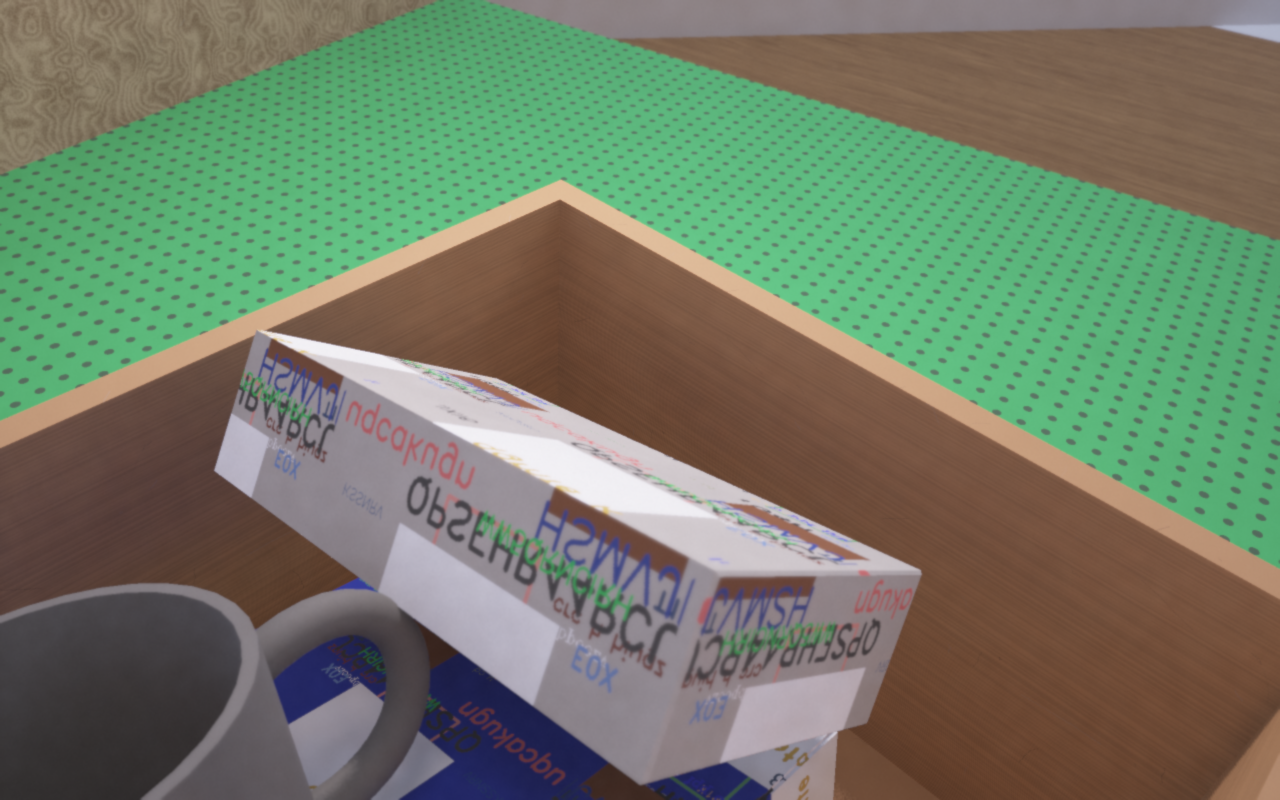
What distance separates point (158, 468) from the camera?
310 millimetres

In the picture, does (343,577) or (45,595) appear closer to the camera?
(45,595)

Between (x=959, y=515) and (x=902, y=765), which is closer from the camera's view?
(x=959, y=515)

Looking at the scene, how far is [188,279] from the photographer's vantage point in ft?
2.044

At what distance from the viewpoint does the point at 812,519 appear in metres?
0.368

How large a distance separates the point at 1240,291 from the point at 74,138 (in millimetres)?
829

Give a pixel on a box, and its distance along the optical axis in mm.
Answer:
(570,556), 197 mm

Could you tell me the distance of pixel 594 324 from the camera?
40.7 cm

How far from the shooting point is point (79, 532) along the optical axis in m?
0.300

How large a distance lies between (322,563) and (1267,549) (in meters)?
0.450

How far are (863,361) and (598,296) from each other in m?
0.119

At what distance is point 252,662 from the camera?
0.181 metres

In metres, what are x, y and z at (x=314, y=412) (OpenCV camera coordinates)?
(-0.082, 0.003, 0.254)

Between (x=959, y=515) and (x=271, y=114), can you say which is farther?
(x=271, y=114)

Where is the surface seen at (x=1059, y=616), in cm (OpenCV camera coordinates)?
(12.7, 6.6, 30.8)

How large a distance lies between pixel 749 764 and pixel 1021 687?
0.117m

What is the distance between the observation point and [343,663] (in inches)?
12.09

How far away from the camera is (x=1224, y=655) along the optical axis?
27.4cm
